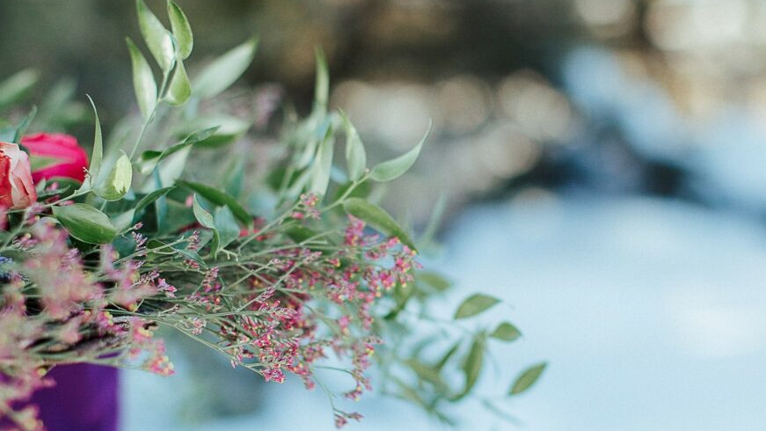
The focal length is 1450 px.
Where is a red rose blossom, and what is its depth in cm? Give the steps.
Location: (59, 154)
Edges: (24, 138), (84, 170)
Size in pixels = √((84 − 24)² + (170 − 138)²) = 68 px
Physical size ≈ 4.3 cm
Distance from the camera = focal length × physical size ÷ size in pixels = 1450 × 4.3 ÷ 68 = 91.7 cm
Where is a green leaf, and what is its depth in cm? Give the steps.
Location: (167, 152)
Edges: (141, 164), (219, 127)
Size in pixels = √((219 − 141)² + (164 − 127)²) = 86 px
Physical size ≈ 5.3 cm
Distance from the camera = focal length × physical size ÷ size in pixels = 1450 × 5.3 ÷ 86 = 89.4 cm
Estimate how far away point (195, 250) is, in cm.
87.5
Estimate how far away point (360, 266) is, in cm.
90.4
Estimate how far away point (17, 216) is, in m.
0.855
